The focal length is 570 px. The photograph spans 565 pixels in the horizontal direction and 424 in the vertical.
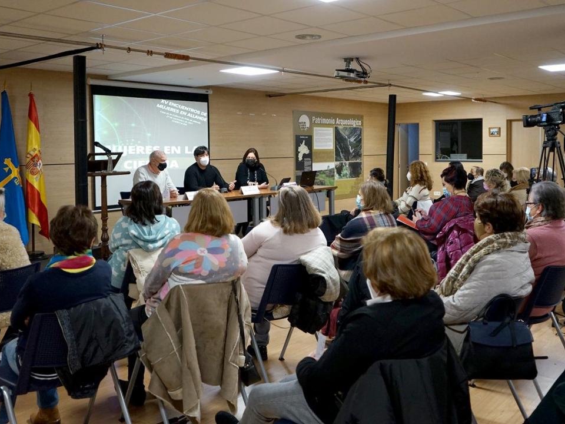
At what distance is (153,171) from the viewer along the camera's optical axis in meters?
6.89

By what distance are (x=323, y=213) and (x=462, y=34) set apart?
17.2 feet

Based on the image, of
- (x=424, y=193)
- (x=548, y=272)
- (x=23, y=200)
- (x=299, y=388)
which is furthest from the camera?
(x=23, y=200)

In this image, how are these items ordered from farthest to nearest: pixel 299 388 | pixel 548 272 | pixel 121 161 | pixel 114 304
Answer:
1. pixel 121 161
2. pixel 548 272
3. pixel 114 304
4. pixel 299 388

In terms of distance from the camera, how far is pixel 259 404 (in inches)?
80.2

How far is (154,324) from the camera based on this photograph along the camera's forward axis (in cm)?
277

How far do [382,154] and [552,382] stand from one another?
11162mm

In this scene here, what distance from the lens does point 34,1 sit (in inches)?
173

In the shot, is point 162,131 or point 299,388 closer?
point 299,388

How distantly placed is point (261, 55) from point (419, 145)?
8.24 metres

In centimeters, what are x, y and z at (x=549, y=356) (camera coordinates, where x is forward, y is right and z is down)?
(406, 192, 104)

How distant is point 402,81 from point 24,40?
19.5 feet

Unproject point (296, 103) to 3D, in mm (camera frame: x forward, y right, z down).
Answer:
(11919, 289, -2243)

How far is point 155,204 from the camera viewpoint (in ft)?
11.7

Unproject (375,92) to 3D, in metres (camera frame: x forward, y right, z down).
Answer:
(11.16, 1.82, -2.34)

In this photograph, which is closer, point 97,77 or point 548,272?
point 548,272

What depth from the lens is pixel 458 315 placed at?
9.06 ft

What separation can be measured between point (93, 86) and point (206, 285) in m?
6.37

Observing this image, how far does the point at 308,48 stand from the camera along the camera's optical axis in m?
6.47

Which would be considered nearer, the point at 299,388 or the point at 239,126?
the point at 299,388

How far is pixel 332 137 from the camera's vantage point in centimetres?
1282

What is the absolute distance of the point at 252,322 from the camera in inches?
132

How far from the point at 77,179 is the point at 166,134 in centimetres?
335
